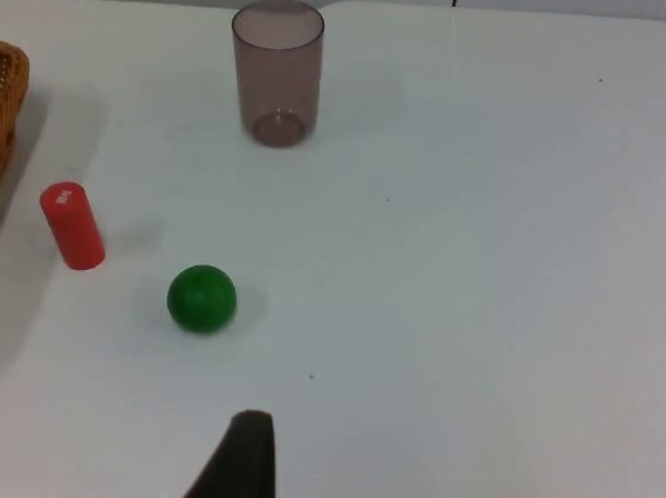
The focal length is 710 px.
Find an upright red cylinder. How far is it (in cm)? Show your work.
Position in the image: (73, 225)
Opposite edges: (56, 182), (92, 268)
Span in the image = sqrt((92 - 56)**2 + (268 - 182)**2) = 93 px
Real span ~ 6.5 cm
Distance from the camera = focal length * real span / span in the image = 710 * 6.5 / 93 = 49.6 cm
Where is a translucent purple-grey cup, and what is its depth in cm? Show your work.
Position in the image: (277, 73)
Opposite edges: (237, 73), (321, 73)
Span in the image = 321 - 237 = 84 px
Real span ~ 6.4 cm
Distance from the camera = focal length * real span / span in the image = 710 * 6.4 / 84 = 54.1 cm
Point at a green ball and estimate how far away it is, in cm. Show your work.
Position in the image: (200, 299)
Opposite edges: (166, 299), (237, 299)
Span in the image = 237 - 166 = 71 px
Real span ~ 4.4 cm
Distance from the camera = focal length * real span / span in the image = 710 * 4.4 / 71 = 44.0 cm
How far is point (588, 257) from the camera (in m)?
0.506
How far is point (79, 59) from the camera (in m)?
0.671
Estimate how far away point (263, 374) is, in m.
0.439
